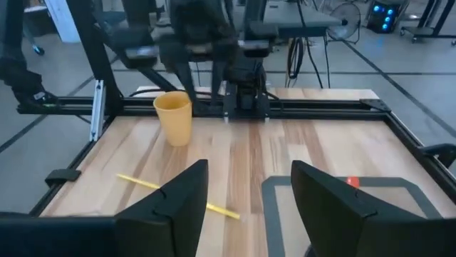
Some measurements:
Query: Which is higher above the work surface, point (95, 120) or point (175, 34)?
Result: Point (175, 34).
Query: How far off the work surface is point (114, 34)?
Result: About 286 mm.
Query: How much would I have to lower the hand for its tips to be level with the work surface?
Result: About 271 mm.
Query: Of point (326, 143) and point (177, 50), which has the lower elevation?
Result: Point (326, 143).
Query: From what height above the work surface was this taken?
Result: About 353 mm.
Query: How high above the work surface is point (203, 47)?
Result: About 268 mm.
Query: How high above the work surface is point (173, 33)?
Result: About 283 mm.
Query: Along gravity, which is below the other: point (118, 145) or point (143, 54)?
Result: Point (118, 145).
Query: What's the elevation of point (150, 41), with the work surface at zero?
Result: About 274 mm.
